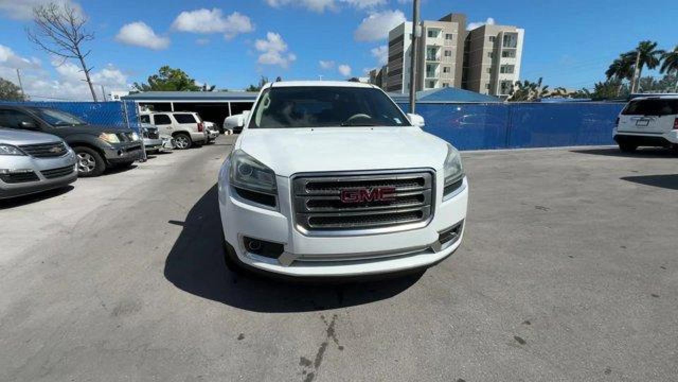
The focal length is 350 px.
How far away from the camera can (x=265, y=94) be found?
13.9ft

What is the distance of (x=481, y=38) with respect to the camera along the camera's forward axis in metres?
74.4

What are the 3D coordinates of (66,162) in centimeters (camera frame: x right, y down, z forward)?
(-518, -55, 669)

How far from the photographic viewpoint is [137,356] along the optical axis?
2.28 meters

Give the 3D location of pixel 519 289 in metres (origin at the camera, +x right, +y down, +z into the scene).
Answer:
(1.59, 0.87, 3.09)

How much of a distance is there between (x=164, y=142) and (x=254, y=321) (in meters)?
15.3

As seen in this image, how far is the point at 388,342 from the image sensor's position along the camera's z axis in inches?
95.3

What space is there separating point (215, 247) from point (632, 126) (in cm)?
1351

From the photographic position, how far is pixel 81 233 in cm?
461

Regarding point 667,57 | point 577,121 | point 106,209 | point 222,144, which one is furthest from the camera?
point 667,57

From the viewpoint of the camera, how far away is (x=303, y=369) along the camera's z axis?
218cm

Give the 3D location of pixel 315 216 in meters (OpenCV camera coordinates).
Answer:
(-0.16, 0.17, 2.42)

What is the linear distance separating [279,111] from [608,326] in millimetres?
3443

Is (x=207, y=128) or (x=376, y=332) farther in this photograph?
(x=207, y=128)

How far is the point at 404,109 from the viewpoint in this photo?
14.8 meters

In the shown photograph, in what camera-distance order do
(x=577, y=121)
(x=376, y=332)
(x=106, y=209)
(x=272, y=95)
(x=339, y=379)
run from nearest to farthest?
1. (x=339, y=379)
2. (x=376, y=332)
3. (x=272, y=95)
4. (x=106, y=209)
5. (x=577, y=121)

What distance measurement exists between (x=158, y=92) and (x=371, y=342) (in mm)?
41442

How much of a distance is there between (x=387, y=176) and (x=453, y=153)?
895 millimetres

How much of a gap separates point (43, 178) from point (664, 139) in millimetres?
15814

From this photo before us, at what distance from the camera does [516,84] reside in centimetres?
7650

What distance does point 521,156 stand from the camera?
41.1ft

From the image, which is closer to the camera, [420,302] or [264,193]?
[264,193]

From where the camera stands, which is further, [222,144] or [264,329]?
[222,144]
